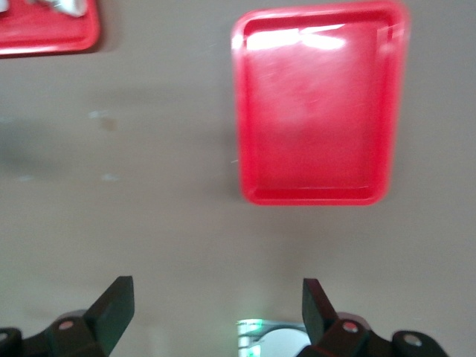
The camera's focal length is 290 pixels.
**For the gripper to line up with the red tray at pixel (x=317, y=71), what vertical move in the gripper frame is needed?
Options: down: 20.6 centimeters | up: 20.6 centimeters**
up: 20.6 centimeters

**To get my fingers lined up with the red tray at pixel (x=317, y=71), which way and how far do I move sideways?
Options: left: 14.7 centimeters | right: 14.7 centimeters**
right: 14.7 centimeters

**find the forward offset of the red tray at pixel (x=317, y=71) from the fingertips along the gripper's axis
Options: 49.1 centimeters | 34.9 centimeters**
34.9 centimeters

